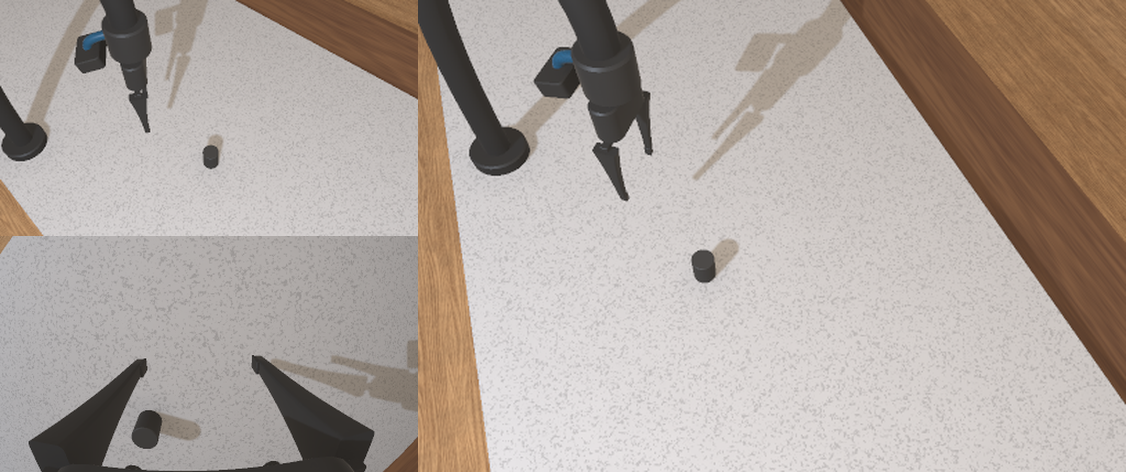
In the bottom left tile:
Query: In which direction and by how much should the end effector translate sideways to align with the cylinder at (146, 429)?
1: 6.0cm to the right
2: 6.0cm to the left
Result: 2
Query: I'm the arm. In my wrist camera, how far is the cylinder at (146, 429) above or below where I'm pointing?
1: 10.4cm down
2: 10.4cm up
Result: 1
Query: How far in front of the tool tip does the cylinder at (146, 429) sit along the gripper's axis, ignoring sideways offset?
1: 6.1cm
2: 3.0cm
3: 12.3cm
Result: 1
